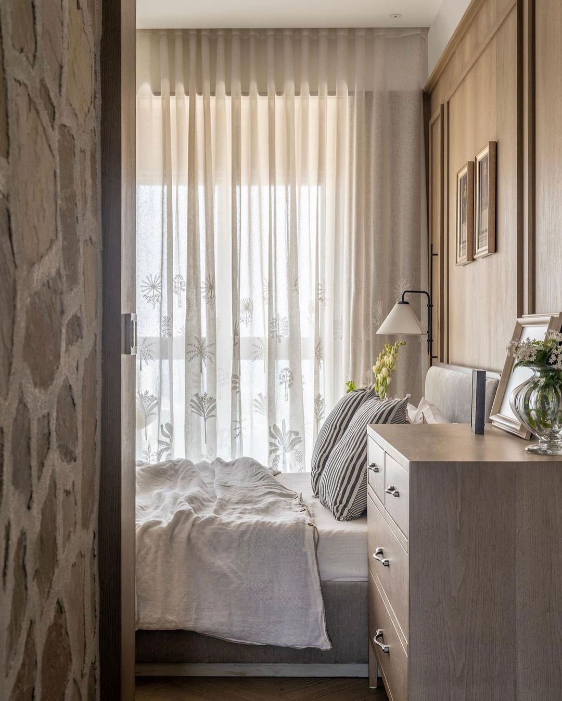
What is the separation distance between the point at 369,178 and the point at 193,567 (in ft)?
9.01

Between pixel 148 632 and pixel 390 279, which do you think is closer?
pixel 148 632

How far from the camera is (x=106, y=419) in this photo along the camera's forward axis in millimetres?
1336

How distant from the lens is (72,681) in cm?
112

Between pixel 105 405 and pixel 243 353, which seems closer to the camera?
pixel 105 405

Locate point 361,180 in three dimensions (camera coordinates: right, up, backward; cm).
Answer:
(51, 107, -404)

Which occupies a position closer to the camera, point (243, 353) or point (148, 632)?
point (148, 632)

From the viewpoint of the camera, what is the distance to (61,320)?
1.07m

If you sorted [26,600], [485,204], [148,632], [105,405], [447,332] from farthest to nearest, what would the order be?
[447,332] → [485,204] → [148,632] → [105,405] → [26,600]

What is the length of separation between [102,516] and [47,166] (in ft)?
2.35

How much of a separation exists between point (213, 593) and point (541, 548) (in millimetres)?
1146

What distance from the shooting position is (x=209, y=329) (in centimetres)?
402

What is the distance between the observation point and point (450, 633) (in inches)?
56.0

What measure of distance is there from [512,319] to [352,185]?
187 cm

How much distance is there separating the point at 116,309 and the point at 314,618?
132 cm

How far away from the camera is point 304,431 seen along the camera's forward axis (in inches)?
159

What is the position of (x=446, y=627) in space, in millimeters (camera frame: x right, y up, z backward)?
(366, -614, -1424)

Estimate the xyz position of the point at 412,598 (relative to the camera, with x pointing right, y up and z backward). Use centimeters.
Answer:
(29, -55, -143)

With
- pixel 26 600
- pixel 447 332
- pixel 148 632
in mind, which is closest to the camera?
pixel 26 600

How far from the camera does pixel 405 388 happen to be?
4.05 m

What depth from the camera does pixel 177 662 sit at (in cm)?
221

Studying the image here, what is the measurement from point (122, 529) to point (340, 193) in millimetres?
3121

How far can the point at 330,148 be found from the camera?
13.4 feet
